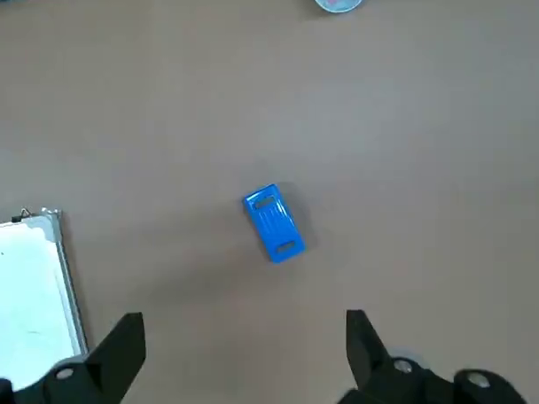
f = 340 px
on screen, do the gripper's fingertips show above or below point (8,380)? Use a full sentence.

The gripper's fingertips appear above point (8,380) in the picture.

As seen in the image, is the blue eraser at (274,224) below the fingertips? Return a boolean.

False.

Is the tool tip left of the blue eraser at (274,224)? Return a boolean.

true

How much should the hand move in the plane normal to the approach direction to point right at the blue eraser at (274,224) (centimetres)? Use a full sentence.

In the end effector's frame, pointing the fingers straight at the blue eraser at (274,224) calls for a shift of 1.8cm to the right and 2.9cm down.

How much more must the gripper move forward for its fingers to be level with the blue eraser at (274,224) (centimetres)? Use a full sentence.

To be level with the blue eraser at (274,224), the gripper must still advance 33.4cm.

